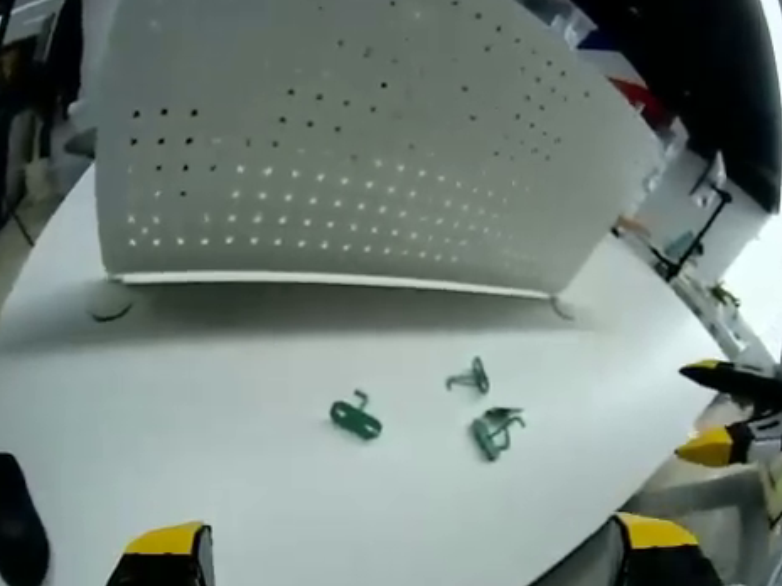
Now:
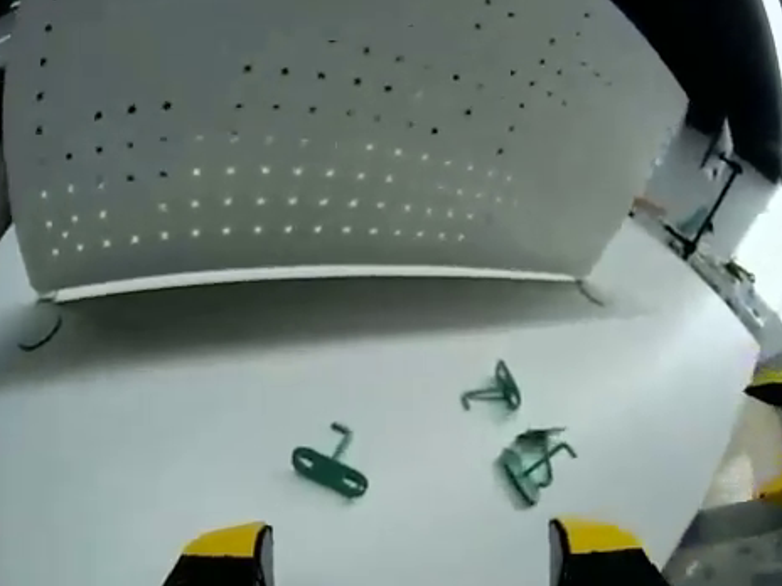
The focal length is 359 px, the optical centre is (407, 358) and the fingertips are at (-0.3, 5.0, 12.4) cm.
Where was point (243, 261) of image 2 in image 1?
[284, 264]
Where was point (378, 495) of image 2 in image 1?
[386, 441]
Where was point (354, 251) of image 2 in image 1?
[371, 260]
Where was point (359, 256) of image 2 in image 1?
[375, 265]
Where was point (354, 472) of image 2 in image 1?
[373, 420]
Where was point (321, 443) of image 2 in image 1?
[350, 401]
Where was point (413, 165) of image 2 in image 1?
[423, 190]
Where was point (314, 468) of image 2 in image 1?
[345, 417]
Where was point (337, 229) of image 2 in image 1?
[360, 241]
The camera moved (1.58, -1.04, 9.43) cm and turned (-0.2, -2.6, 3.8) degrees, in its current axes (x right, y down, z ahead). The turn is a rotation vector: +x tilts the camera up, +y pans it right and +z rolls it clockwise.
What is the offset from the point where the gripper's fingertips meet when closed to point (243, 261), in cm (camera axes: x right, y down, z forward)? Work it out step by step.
Match in image 1: (284, 264)
Lens distortion: too large to triangulate
Depth by eye: about 27.4 cm
Right of the camera: about -13.9 cm
Down from the camera: about -8.2 cm
From the fingertips = (right, down, depth) - fingertips = (-13.9, -8.2, 27.4) - (-0.3, 5.0, 12.4) = (-13.6, -13.2, 15.0) cm
Between the fingers? no
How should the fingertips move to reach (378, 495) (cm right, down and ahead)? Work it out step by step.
Match in image 1: (386, 441)
Lens distortion: too large to triangulate
Depth by eye: about 19.9 cm
Right of the camera: about -1.7 cm
Down from the camera: about 8.1 cm
From the fingertips = (right, down, depth) - fingertips = (-1.7, 8.1, 19.9) - (-0.3, 5.0, 12.4) = (-1.4, 3.1, 7.5) cm
Between the fingers? no
